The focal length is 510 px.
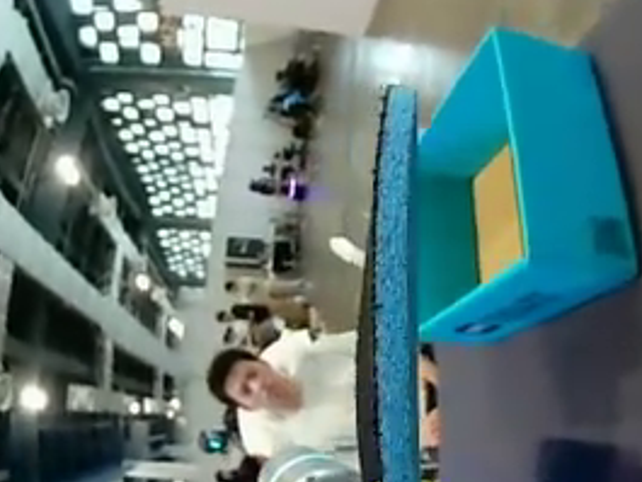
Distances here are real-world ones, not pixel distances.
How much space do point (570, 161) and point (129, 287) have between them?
846.8 cm

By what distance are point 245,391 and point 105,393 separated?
7185mm

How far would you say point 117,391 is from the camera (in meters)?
7.743

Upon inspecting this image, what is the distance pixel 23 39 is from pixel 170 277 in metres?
4.545

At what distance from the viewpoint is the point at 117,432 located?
760.0cm

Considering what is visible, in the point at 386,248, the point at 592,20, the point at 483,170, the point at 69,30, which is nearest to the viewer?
the point at 386,248

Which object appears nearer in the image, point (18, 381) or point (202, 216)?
point (18, 381)

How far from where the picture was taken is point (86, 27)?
22.345ft

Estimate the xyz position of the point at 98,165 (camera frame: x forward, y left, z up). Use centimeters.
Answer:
(813.5, 384.9, 134.3)

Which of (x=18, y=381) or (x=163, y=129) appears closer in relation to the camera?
(x=18, y=381)

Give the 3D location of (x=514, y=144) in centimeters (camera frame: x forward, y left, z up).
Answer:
(47.2, -18.7, 9.9)

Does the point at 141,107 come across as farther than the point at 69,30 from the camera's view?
Yes

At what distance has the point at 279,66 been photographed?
25.919 ft

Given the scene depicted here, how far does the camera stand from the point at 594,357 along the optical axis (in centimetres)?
50.2

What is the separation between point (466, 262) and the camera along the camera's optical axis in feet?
2.697

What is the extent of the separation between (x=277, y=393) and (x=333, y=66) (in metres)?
6.579

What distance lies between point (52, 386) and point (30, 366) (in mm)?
593

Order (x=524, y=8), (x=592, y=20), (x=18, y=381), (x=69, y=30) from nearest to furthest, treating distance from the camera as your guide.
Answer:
(x=592, y=20) → (x=524, y=8) → (x=18, y=381) → (x=69, y=30)

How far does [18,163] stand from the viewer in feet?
20.275

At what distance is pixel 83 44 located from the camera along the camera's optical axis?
7.074 metres

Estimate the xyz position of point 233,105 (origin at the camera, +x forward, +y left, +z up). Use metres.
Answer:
(7.949, 1.437, 2.178)

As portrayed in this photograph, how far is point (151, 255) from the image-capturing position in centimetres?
841.4

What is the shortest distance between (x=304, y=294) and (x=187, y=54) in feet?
13.688
